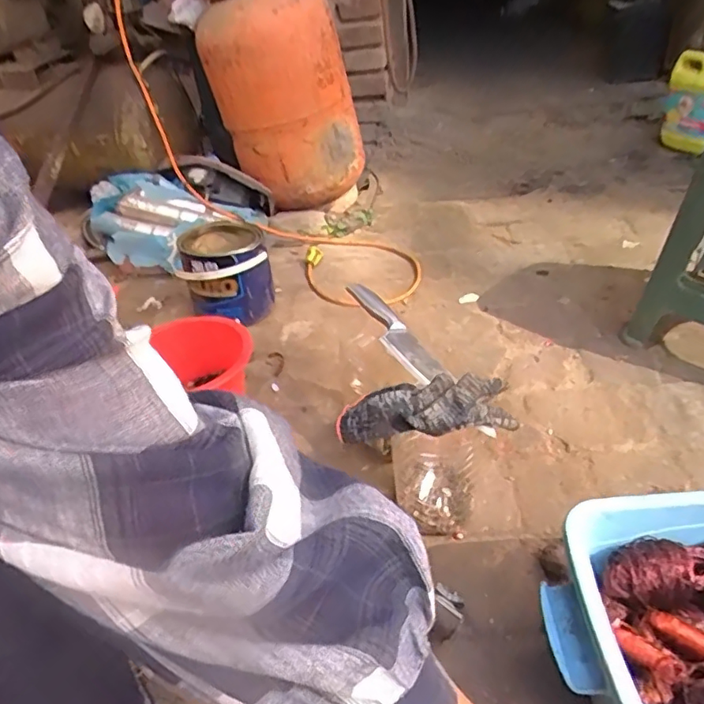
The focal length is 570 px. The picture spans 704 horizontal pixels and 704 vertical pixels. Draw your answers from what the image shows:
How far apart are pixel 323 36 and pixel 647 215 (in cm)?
78.6

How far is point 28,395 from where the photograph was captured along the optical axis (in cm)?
19.5

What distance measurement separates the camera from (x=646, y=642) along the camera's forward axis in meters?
0.45

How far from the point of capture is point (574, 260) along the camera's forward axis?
1.17 metres

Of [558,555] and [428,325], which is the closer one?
[558,555]

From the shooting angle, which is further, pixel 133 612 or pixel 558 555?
pixel 558 555

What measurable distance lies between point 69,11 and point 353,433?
1326 mm

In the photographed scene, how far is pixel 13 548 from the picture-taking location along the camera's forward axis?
0.19 m

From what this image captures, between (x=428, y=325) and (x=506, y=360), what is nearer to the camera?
(x=506, y=360)

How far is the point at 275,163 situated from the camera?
1.33 meters

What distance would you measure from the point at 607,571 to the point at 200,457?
413 millimetres

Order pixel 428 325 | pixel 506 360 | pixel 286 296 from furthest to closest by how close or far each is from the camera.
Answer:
pixel 286 296 → pixel 428 325 → pixel 506 360

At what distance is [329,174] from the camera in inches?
52.81

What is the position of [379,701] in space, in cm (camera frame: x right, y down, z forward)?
(1.2, 15.4, 25.0)

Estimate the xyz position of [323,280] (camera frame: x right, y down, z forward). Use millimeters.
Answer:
(-59, -146, 1153)

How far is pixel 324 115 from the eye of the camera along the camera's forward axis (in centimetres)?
128.5

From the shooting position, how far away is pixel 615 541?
0.51 m

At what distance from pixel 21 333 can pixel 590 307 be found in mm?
980

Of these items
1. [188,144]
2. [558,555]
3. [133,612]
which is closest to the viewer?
[133,612]

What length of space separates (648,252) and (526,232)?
0.840ft

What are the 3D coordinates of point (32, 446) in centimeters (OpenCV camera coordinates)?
(-11.0, 3.2, 19.4)

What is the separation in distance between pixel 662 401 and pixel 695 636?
1.302 feet

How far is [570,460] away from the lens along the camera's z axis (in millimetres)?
733
